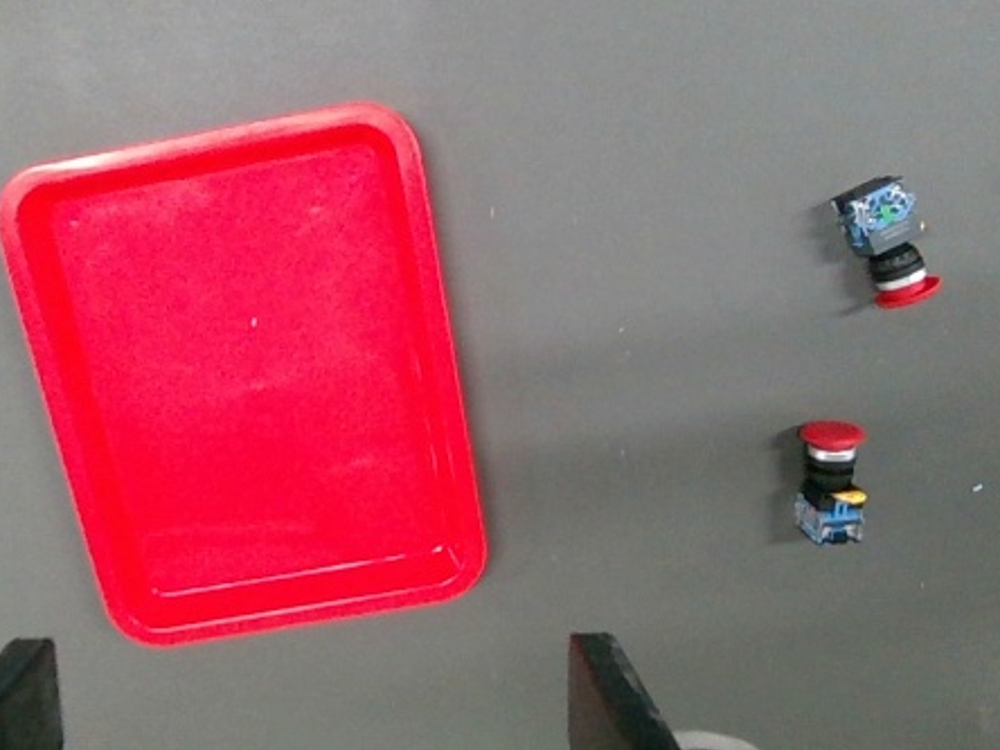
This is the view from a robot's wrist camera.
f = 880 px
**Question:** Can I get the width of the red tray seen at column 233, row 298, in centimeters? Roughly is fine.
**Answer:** Something like 27 cm.

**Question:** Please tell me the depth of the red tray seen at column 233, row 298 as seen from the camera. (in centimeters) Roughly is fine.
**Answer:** 58 cm.

